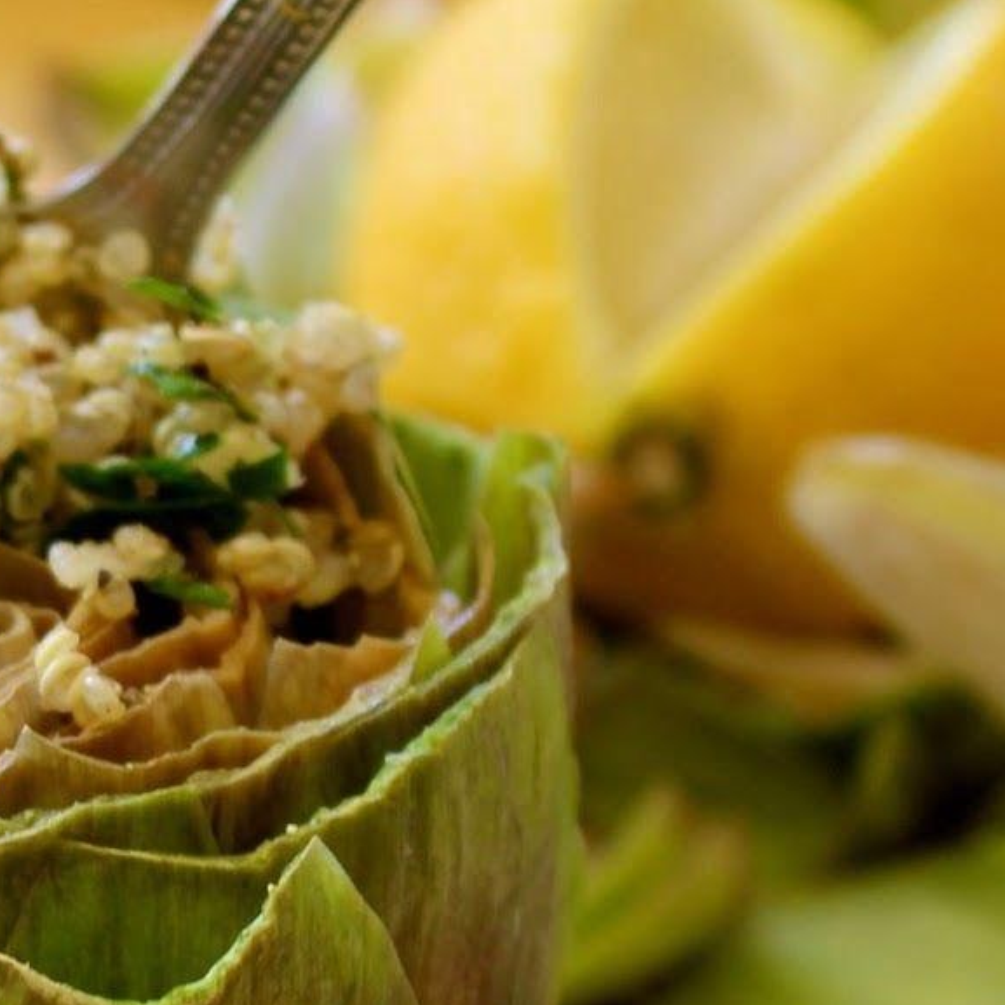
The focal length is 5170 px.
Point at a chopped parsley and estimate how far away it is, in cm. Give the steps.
Location: (171, 493)
Endpoints: (79, 495), (288, 485)
Span in pixels = √((288 − 79)² + (495 − 485)²) = 209 px
True span ≈ 1.3 cm
Distance from the camera = focal length × true span ÷ span in pixels = 5170 × 1.3 ÷ 209 = 32.2 cm
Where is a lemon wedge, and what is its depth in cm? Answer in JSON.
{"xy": [728, 234], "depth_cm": 47.9}
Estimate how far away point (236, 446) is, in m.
0.333
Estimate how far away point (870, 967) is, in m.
0.427
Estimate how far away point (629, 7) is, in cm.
48.0
